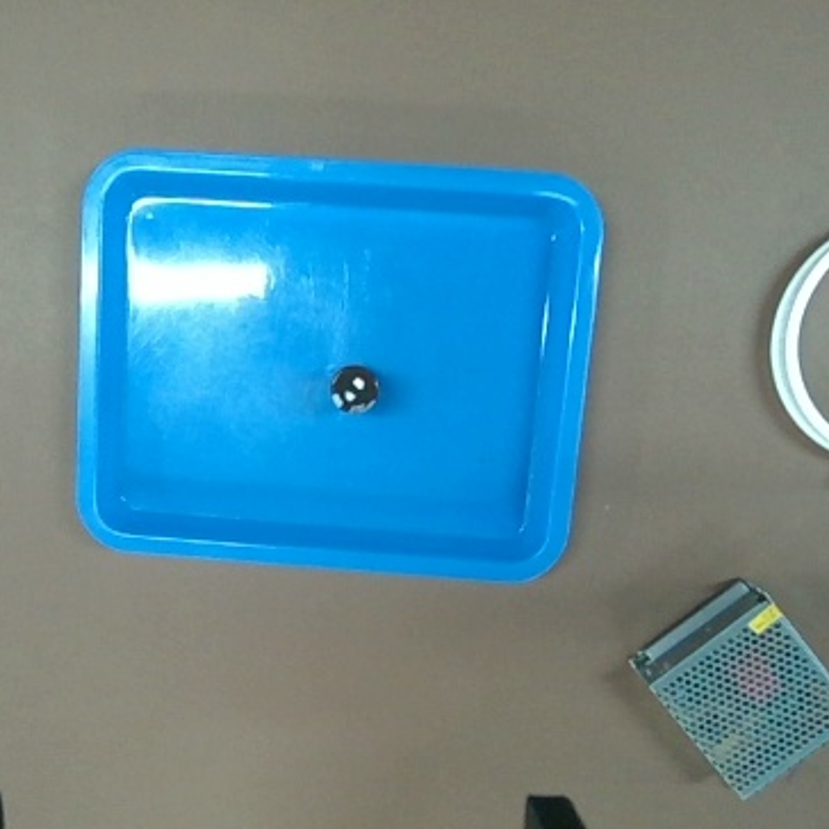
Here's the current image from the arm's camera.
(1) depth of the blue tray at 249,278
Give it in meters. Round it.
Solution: 0.60 m
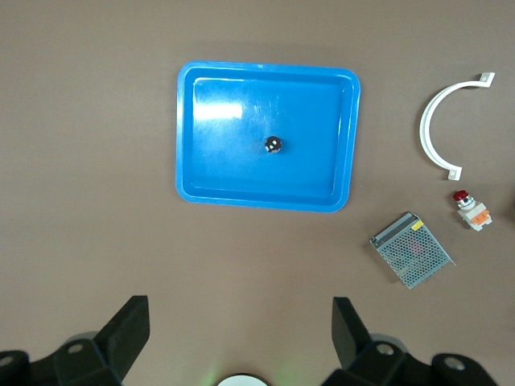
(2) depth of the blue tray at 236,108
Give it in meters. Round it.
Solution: 0.60 m
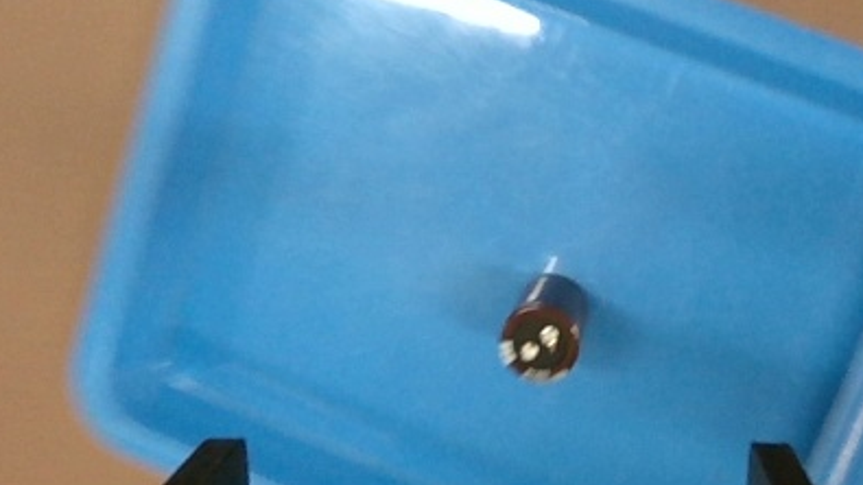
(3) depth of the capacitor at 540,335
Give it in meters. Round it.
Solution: 0.31 m
